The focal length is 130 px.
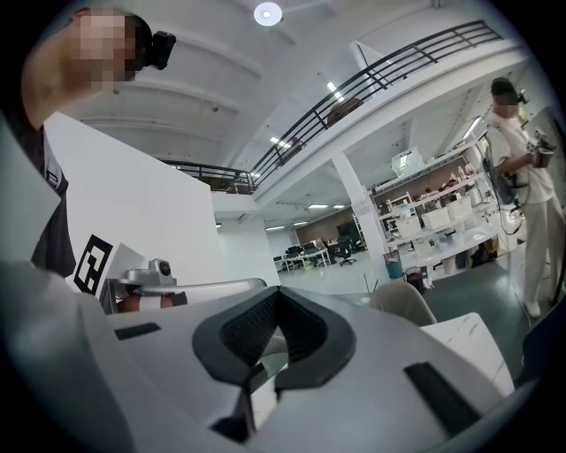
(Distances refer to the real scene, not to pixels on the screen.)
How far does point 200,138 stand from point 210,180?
243.5 cm

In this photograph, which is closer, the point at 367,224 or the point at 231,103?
the point at 367,224

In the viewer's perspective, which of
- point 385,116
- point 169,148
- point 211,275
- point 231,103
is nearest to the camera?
point 211,275

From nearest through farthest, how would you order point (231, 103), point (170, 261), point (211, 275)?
point (170, 261), point (211, 275), point (231, 103)

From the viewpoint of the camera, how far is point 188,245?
0.966 meters

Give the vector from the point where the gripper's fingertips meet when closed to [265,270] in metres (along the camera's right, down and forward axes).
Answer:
(-0.570, 1.546, 4.345)

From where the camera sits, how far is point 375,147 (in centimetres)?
230.1

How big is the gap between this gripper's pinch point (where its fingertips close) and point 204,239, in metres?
1.202

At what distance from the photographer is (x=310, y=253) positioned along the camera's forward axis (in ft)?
17.803

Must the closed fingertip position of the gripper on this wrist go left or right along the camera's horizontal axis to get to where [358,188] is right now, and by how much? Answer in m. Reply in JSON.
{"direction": "right", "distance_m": 1.160}

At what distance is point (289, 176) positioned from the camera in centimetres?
272.9

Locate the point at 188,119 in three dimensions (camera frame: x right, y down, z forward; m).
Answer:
(-3.069, -3.415, 3.176)

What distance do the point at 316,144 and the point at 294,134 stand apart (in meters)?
0.932

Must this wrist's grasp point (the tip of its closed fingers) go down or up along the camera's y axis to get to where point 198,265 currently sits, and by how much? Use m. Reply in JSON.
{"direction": "down", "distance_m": 0.289}

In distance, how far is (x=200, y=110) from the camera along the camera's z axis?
3.027 metres

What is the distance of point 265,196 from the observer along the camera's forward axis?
3.326 m

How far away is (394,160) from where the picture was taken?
5.073 feet

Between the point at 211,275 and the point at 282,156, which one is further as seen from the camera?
the point at 282,156

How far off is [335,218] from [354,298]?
4295mm

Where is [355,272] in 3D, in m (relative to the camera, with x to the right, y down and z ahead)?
(2.001, 1.351, 3.304)

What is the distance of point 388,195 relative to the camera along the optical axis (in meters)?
5.160

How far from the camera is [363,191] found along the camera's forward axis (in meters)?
1.791

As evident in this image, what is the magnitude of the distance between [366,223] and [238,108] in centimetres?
477.5

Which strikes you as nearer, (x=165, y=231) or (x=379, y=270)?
(x=165, y=231)

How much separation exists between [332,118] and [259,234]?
13.393ft

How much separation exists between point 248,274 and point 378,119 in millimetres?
4817

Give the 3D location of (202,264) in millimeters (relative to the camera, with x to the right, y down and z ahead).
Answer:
(-661, 341, 992)
